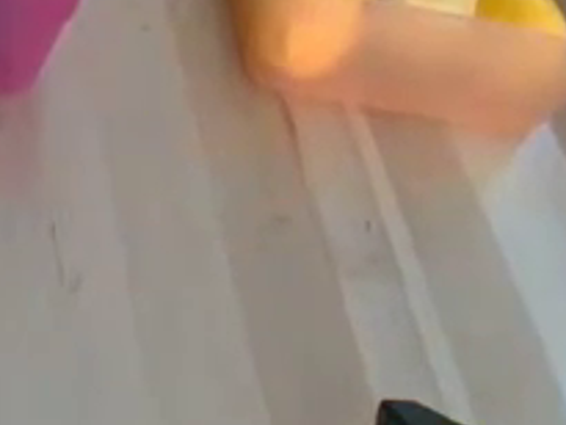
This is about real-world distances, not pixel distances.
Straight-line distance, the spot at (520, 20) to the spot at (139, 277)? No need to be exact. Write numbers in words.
twenty-five centimetres

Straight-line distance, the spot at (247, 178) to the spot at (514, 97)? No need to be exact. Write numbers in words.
fifteen centimetres

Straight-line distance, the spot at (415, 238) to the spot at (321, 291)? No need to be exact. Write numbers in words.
seven centimetres

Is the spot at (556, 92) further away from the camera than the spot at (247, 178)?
yes

